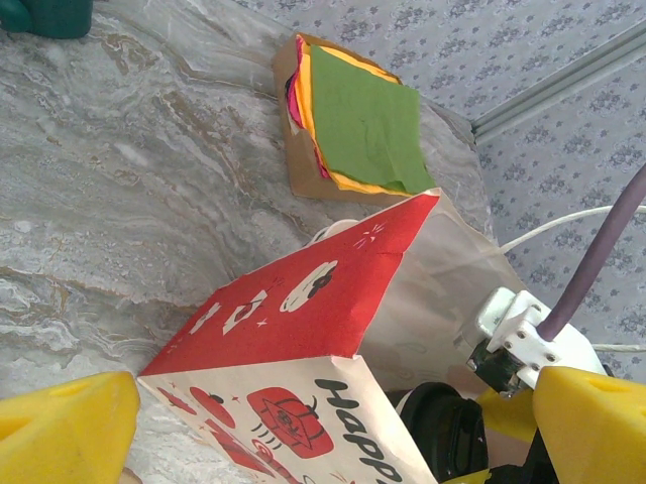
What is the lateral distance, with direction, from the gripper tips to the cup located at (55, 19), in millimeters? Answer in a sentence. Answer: Measured left/right from the fingertips, the cup located at (55, 19) sits 248 mm to the left.
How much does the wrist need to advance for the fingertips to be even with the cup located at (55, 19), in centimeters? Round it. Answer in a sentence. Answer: Along the gripper's pointing direction, the cup located at (55, 19) lies ahead of the fingertips by 33 cm.
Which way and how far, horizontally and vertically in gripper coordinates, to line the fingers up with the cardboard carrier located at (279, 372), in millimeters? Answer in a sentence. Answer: In gripper coordinates, pointing the fingers straight at the cardboard carrier located at (279, 372) calls for a shift of 23 mm to the left and 52 mm down.
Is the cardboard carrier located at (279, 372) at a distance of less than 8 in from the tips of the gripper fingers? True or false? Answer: true
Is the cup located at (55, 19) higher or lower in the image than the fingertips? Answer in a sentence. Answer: In the image, the cup located at (55, 19) appears higher than the fingertips.
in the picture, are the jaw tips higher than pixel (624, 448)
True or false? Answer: True.
